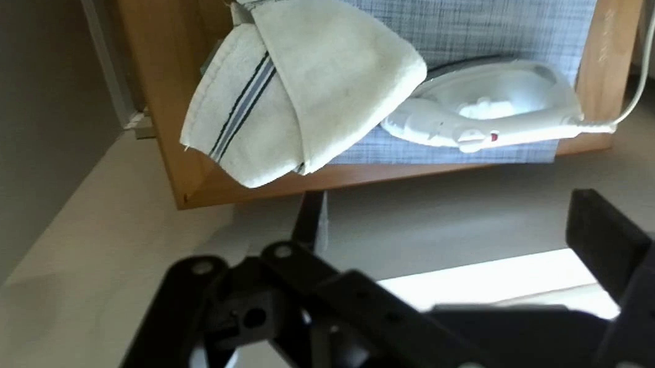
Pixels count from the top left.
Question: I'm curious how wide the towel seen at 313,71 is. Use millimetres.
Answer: roughly 159 millimetres

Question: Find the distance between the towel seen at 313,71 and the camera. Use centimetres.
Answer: It's roughly 41.8 centimetres from the lens.

